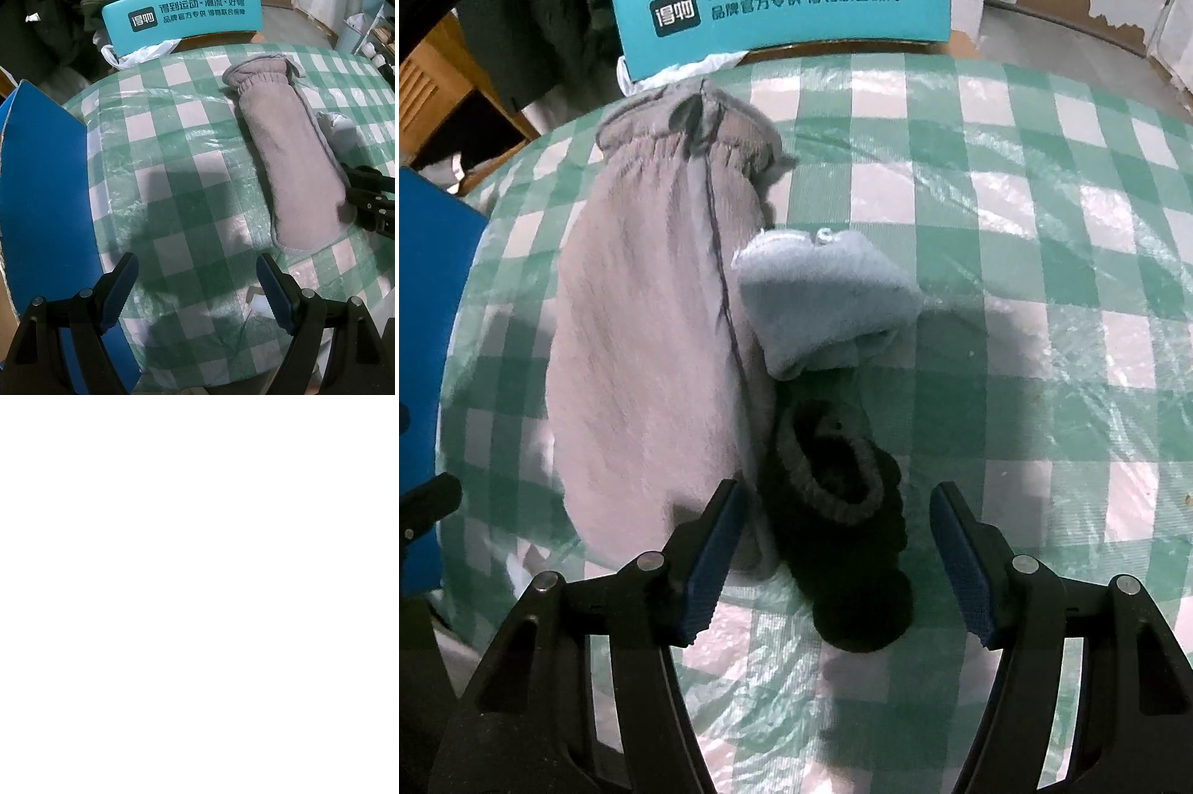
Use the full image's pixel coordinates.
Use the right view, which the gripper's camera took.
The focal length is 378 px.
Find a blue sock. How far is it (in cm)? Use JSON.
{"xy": [827, 300], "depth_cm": 10.7}
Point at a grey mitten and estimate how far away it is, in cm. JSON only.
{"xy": [643, 343], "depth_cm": 12.3}
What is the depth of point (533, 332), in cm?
16.4
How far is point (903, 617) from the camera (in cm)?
12.1
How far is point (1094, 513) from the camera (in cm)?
12.5
